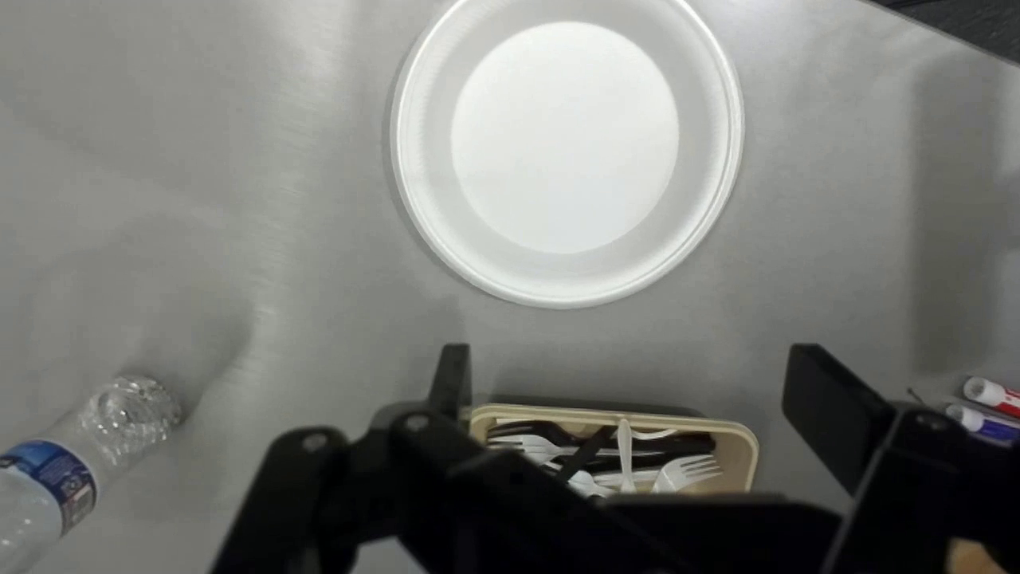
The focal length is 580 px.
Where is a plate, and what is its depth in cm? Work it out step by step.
Position in the image: (566, 135)
Endpoints: (390, 154), (739, 154)
Size in pixels = 739 - 390 = 349 px
Real size ~ 22.8 cm
Depth = focal length * real size / size in pixels = 580 * 22.8 / 349 = 37.9 cm
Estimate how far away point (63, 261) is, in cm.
43.8
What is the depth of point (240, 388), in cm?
47.3
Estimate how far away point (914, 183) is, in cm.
40.8
